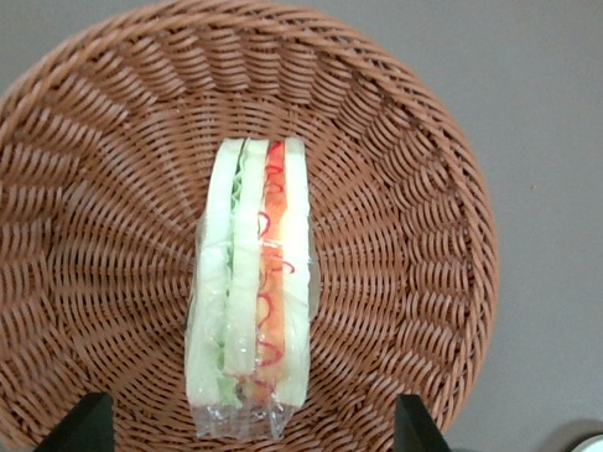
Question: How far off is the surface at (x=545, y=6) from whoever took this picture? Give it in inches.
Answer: Roughly 12.6 inches

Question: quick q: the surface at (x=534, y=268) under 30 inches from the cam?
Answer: Yes

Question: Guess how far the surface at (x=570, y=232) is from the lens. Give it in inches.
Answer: Roughly 13.0 inches

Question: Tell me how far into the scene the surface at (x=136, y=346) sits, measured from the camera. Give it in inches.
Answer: Roughly 11.4 inches

